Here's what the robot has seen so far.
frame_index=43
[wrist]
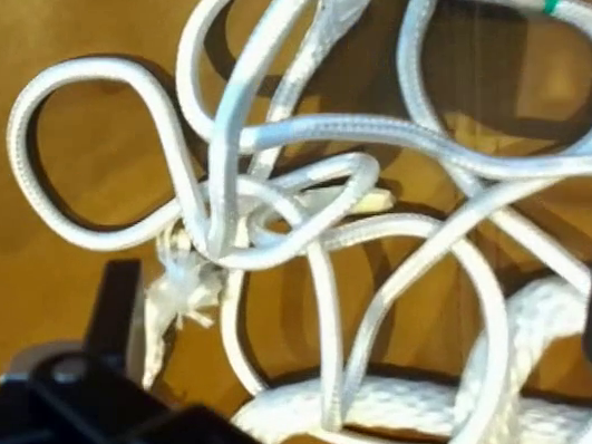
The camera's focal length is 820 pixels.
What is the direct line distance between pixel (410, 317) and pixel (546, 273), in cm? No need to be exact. 4 cm
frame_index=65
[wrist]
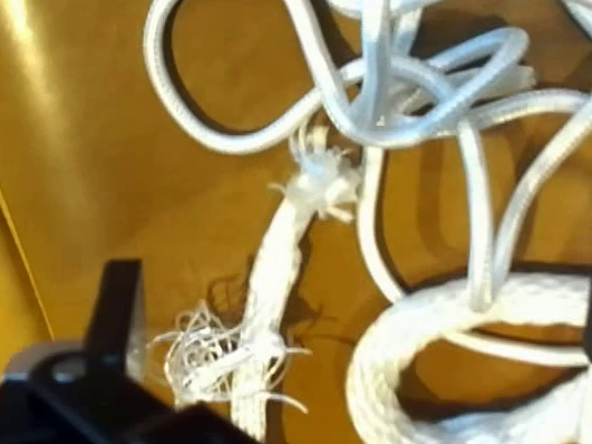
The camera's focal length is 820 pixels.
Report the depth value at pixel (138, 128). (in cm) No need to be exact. 28 cm
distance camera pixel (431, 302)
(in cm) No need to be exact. 28 cm
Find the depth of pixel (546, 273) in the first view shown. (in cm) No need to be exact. 25 cm
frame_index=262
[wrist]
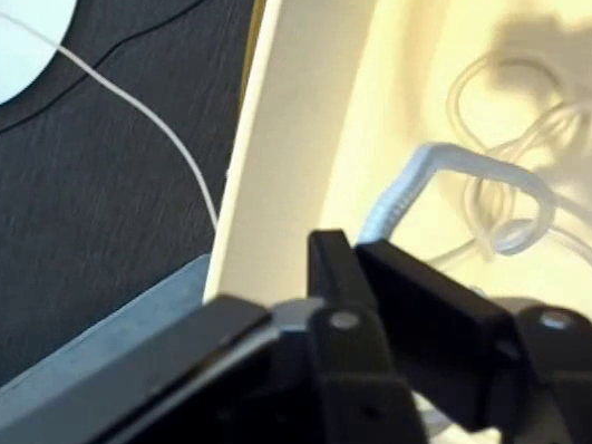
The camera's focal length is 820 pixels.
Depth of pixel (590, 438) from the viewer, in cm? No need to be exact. 10 cm
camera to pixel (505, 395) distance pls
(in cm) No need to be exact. 13 cm
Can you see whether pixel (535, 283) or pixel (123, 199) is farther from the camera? pixel (123, 199)
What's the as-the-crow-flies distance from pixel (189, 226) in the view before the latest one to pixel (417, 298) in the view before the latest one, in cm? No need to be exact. 8 cm
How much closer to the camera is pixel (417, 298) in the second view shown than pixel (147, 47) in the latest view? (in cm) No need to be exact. 102 cm
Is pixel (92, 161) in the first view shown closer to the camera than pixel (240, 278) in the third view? yep
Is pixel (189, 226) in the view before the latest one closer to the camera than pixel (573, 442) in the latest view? nope
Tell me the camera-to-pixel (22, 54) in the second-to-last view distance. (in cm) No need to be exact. 28 cm
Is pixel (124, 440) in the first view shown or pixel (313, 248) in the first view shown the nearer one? pixel (124, 440) in the first view shown
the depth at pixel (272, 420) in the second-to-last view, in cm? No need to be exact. 32 cm
